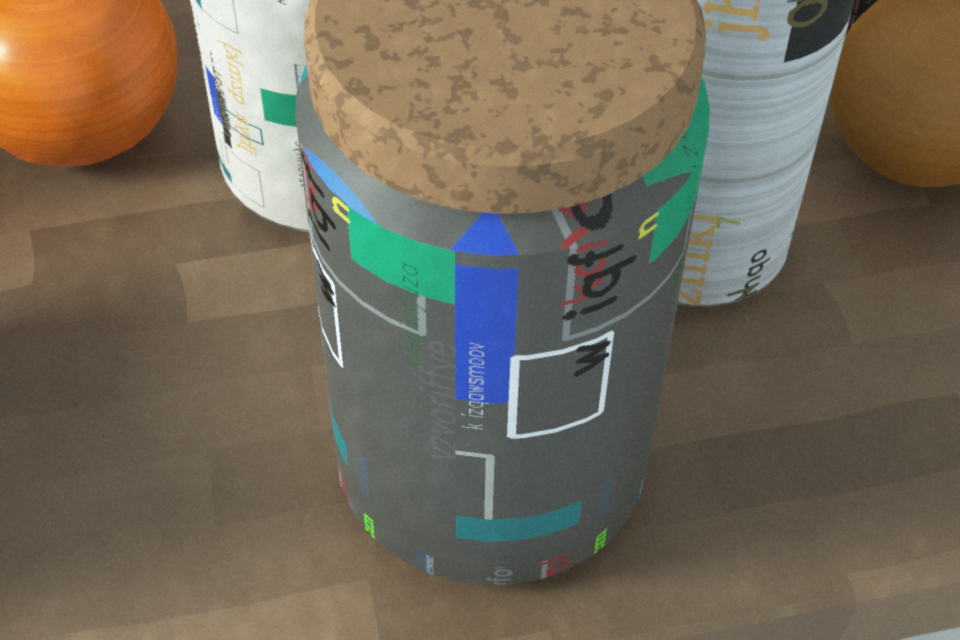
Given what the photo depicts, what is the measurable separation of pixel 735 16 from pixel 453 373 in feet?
0.340

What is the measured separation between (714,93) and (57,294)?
0.604ft

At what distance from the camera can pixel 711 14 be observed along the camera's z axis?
0.315m

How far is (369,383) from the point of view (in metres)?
0.291

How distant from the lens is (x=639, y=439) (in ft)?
1.043

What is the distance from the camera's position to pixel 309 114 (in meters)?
0.263

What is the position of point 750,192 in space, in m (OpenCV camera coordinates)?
(0.066, -0.031, 0.356)

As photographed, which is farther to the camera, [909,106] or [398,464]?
[909,106]

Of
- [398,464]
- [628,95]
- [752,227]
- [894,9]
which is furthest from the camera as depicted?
[894,9]

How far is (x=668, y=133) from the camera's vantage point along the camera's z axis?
0.246m

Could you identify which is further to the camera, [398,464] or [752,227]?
[752,227]

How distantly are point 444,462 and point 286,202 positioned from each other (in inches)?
4.91

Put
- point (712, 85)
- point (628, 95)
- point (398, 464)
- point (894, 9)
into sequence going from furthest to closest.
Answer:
1. point (894, 9)
2. point (712, 85)
3. point (398, 464)
4. point (628, 95)

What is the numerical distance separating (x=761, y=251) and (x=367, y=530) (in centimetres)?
12.4

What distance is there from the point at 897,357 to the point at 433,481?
0.145 metres

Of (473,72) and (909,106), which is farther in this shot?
(909,106)

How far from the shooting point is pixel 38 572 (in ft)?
1.123

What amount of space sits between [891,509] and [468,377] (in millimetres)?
136

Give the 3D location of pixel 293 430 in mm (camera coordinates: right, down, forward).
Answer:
(-47, 28, 368)

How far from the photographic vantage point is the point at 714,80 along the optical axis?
32.8 centimetres

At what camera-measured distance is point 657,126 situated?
0.791 ft

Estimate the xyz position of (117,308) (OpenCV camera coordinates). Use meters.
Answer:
(-0.097, -0.003, 0.392)

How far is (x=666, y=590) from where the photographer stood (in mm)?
341
